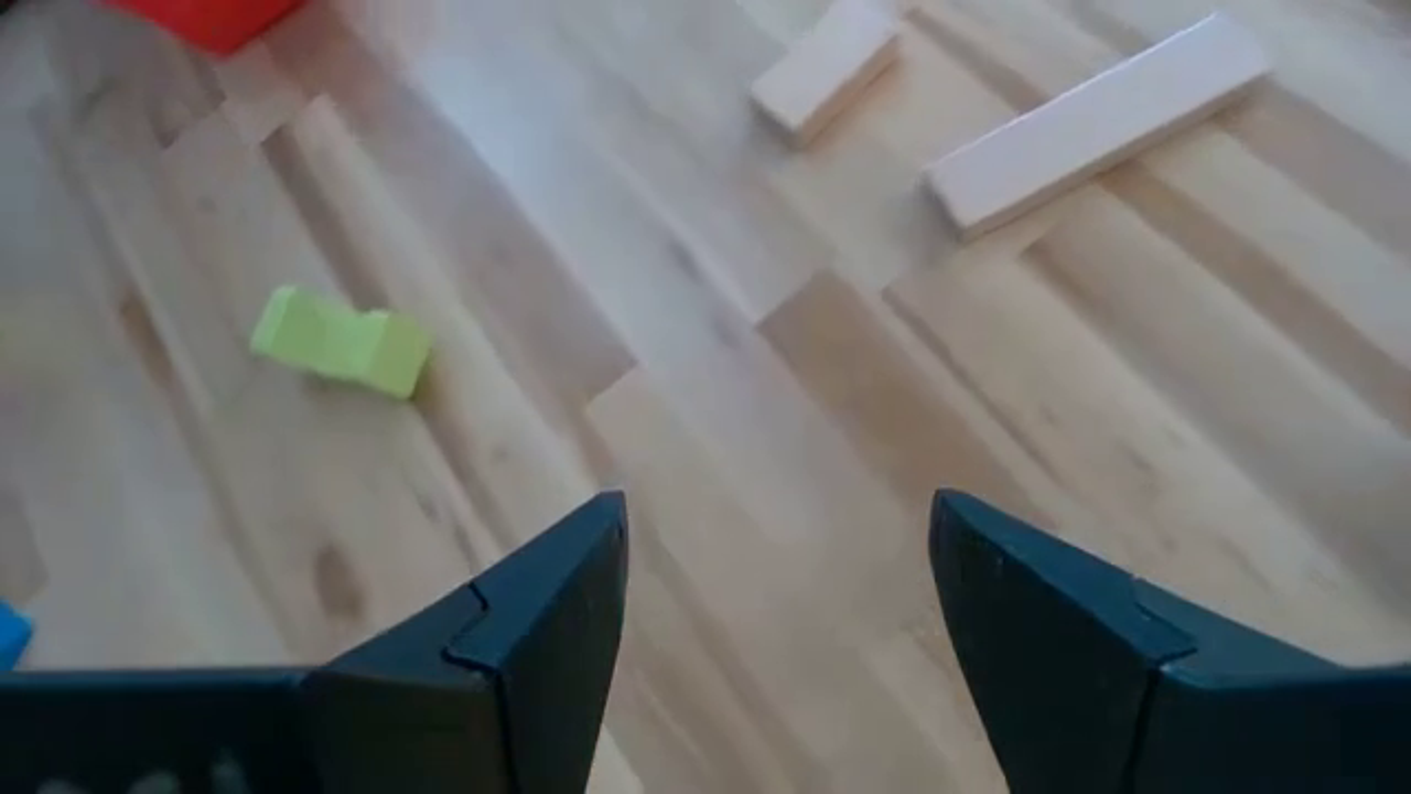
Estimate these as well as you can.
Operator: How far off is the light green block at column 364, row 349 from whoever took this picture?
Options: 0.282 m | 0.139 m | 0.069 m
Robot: 0.282 m
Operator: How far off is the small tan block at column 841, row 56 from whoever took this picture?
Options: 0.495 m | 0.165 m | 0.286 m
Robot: 0.286 m
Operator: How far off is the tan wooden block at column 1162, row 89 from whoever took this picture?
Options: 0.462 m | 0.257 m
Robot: 0.257 m
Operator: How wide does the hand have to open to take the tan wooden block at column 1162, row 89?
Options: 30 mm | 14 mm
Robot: 30 mm
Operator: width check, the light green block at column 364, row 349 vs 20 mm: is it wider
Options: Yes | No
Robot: Yes
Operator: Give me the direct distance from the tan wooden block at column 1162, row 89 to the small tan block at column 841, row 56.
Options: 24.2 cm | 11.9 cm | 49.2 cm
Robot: 11.9 cm
